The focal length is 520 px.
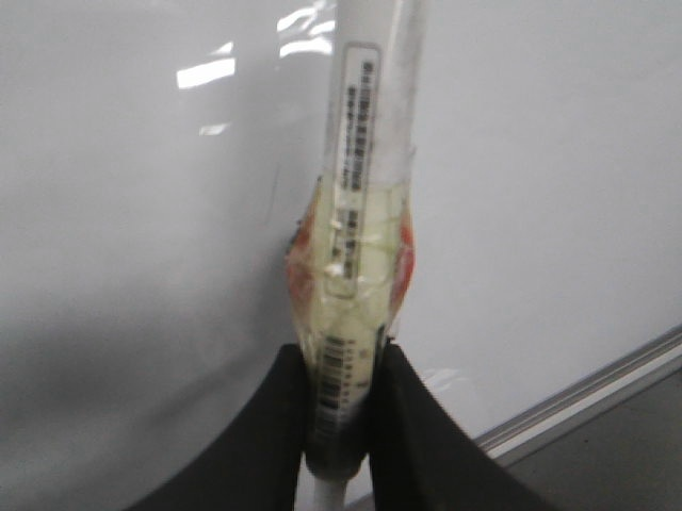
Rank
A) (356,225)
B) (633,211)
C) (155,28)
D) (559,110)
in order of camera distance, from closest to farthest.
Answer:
(356,225)
(155,28)
(559,110)
(633,211)

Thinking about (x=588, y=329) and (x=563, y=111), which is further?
(x=588, y=329)

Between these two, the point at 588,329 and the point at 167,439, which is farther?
the point at 588,329

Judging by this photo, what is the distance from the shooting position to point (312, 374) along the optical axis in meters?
0.104

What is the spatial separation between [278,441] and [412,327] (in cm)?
10.1

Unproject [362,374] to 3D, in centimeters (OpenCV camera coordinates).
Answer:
(0.4, 2.7, 10.3)

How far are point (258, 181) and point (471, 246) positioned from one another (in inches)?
2.89

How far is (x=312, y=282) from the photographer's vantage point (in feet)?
0.326

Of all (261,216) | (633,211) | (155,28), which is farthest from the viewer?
(633,211)

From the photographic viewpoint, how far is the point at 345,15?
0.275 feet

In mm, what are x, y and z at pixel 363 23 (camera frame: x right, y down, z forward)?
(3, -33, 82)

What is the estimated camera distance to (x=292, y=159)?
13.6cm

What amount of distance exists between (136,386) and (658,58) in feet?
0.604

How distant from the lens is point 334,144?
0.295 feet

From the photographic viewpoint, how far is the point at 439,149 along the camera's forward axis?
0.495ft

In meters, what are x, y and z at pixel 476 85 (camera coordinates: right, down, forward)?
(0.038, -0.041, 0.147)

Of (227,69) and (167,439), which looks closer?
(227,69)

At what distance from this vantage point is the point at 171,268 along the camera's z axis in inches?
5.32

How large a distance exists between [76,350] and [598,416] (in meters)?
0.195

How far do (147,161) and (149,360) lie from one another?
55 mm

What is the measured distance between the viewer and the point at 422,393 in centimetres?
9.2

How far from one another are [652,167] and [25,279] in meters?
0.194

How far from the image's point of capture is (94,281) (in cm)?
12.9
